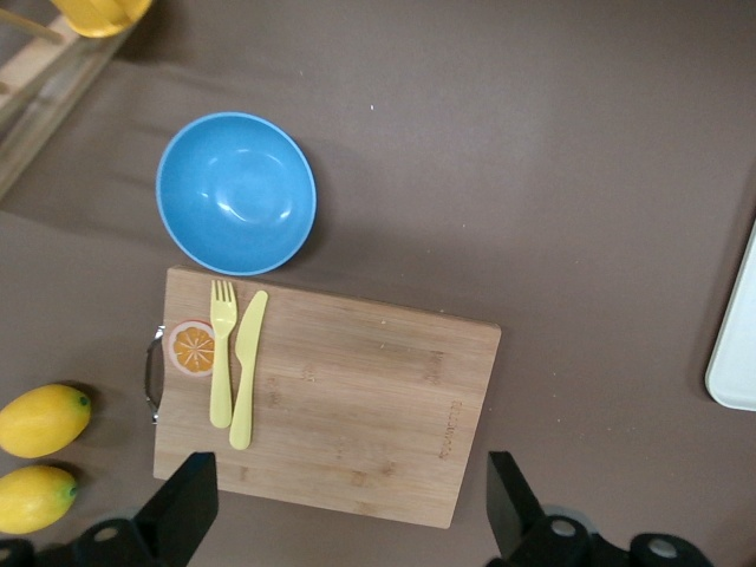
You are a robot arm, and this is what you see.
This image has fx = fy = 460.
Prompt: teleop check: sideways distance from claw to the yellow mug at (92, 18)?
Response: 7.8 inches left

Prompt: Sideways and up-down adjustment to point the claw at the blue bowl at (238, 200)?
Response: 4.8 inches left; 4.7 inches up

Prompt: Is the orange at (193, 337) at a distance of less than 23 inches from the tips of the gripper fingers?
Response: yes

Prompt: Would the gripper still be short of the blue bowl at (238, 200) after advancing 8 inches in the direction it points?
Response: yes

Prompt: Is the yellow mug at (92, 18) still farther away than 3 inches along the line the tool tip is pointing?
Response: yes

Prompt: Compute the depth of the wooden cutting board at (371, 386) in camera coordinates.
Response: 18.2 inches

Prompt: In camera terms, does the TCP go up or down to point at the yellow mug at (92, 18)?
Response: up

Prompt: Does the extended centerline of the gripper come within 2 inches of the wooden cutting board at (371, 386)?
Response: no

